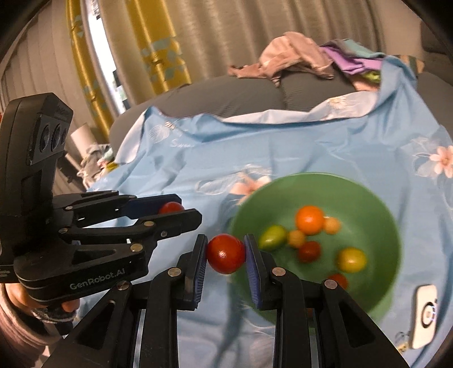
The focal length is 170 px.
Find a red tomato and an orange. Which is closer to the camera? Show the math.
Red tomato: at (225, 252), depth ≈ 10.6 cm
Orange: at (310, 216), depth ≈ 22.3 cm
Compare the depths: 10.6 < 22.3
Answer: red tomato
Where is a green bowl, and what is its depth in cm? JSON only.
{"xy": [368, 226], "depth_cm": 17.7}
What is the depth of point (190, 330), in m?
0.15
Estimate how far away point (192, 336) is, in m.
0.15
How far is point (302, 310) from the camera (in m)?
0.05
